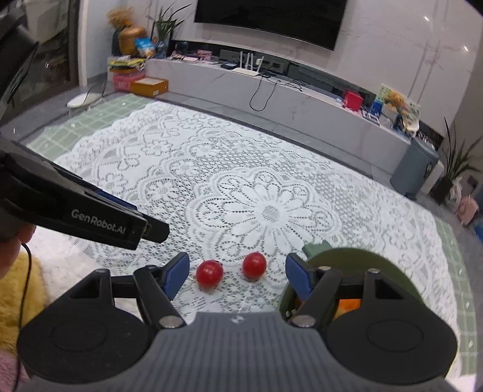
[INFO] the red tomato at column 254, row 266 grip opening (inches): 1.2
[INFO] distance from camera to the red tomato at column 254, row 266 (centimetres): 26.4
